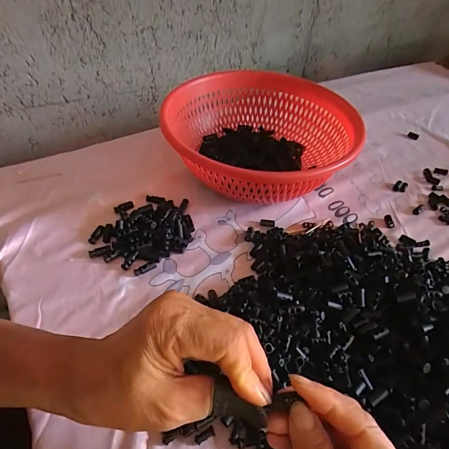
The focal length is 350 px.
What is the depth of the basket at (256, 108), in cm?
49.5
